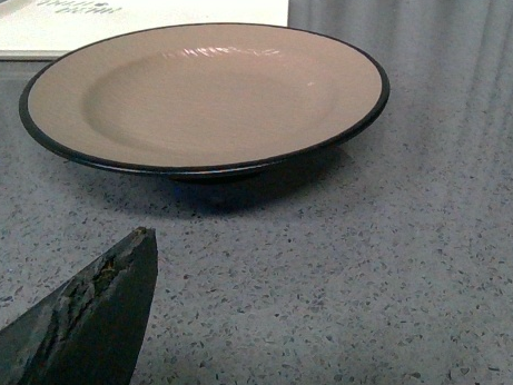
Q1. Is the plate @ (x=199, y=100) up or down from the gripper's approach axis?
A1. down

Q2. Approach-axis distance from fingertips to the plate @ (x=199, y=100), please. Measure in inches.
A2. 8.4 in

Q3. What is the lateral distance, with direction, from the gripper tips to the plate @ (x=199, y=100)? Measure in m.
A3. left by 0.073 m

